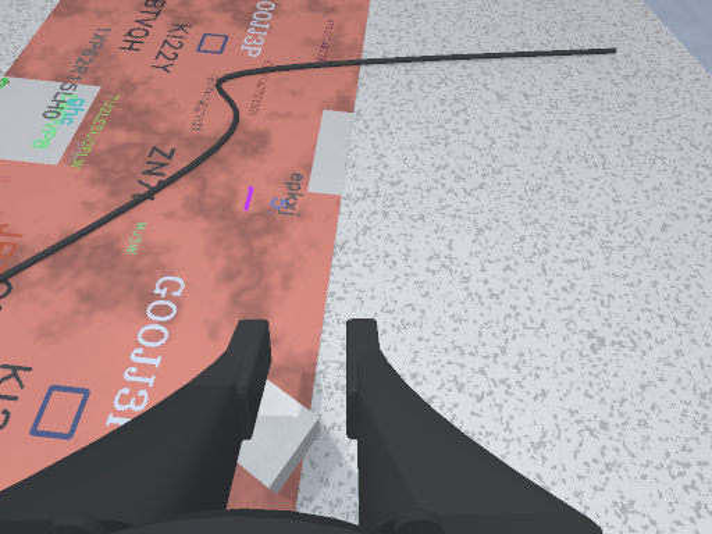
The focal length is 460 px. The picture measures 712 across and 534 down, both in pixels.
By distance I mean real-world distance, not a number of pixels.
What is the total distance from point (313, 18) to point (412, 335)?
0.959 ft

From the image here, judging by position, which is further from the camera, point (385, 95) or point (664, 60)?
point (664, 60)

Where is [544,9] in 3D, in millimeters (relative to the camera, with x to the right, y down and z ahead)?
(170, -233, 414)

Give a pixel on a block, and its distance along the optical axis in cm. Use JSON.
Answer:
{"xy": [278, 438], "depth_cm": 18.9}

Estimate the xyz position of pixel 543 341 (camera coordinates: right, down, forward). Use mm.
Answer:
(103, 41, 252)

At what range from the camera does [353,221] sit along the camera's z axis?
0.941 feet

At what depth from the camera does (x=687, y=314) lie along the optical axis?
0.868ft

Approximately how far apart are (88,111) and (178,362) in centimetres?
20.5

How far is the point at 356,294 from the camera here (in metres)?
0.262

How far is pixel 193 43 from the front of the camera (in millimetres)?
365

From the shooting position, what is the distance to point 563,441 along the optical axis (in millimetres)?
226

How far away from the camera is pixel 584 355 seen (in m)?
0.249

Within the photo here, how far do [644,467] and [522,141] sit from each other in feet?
0.713

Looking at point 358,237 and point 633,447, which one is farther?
point 358,237

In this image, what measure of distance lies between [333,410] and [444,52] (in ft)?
0.988

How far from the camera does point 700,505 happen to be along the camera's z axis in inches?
8.45

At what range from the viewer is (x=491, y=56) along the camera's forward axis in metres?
0.370

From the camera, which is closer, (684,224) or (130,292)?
(130,292)
